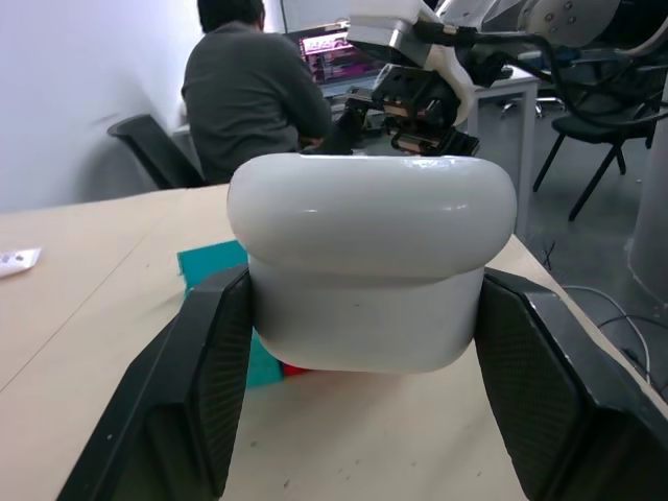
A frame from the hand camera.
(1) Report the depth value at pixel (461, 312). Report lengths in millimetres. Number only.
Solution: 87
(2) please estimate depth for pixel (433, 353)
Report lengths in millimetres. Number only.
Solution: 88
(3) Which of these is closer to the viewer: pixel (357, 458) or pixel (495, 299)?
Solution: pixel (495, 299)
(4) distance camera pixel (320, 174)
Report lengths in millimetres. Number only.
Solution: 78
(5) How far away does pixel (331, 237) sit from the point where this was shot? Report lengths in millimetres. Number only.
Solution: 75
